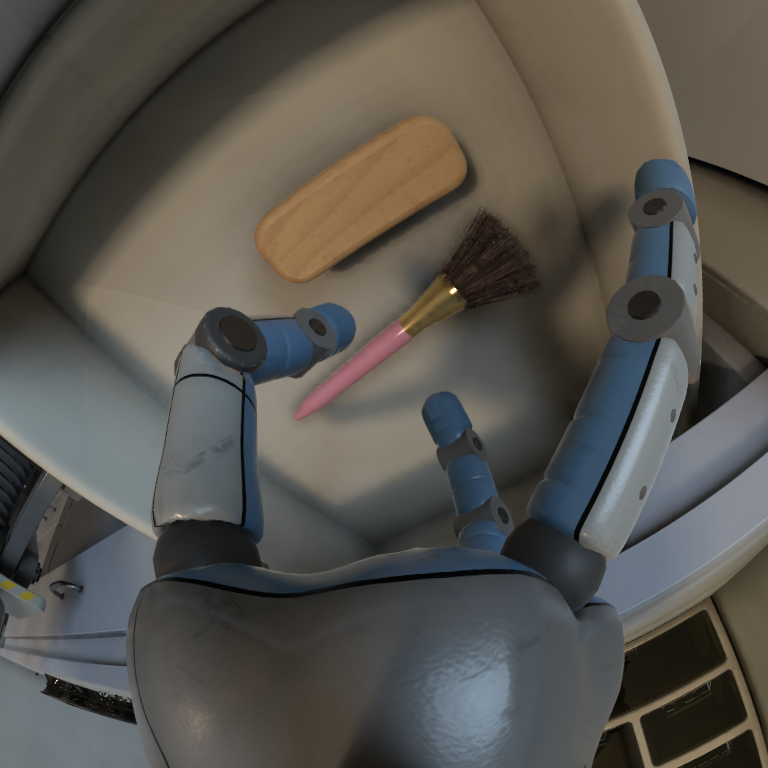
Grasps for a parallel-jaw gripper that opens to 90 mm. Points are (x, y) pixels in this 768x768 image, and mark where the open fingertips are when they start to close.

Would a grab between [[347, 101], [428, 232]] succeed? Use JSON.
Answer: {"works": true}

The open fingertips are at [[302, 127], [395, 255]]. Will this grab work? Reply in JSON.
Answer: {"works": true}

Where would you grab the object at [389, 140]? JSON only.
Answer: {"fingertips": [[318, 141], [389, 237]]}

